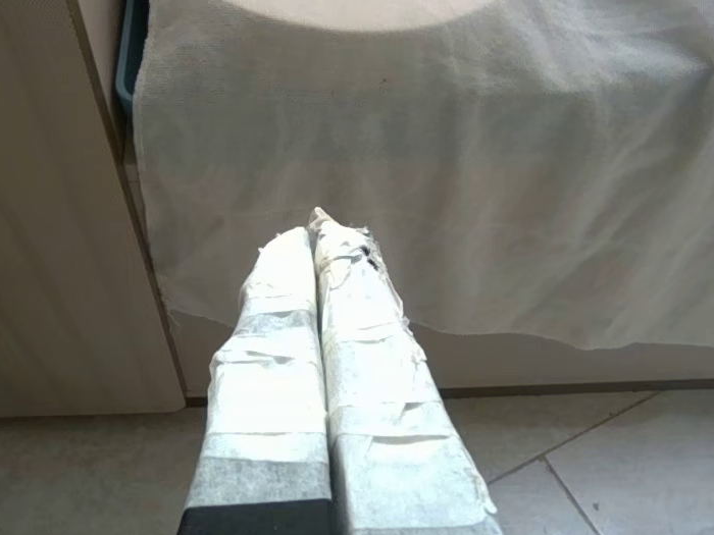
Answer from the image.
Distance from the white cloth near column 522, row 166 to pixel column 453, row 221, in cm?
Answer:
5.7 cm.
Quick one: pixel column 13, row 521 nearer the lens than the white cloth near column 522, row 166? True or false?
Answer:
False.
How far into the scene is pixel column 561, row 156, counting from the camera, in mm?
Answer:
401 mm.
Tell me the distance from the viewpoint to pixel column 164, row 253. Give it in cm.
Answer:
43.1 cm.
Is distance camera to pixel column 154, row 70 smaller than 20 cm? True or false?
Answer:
False.
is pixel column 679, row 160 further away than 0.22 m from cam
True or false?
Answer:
True.
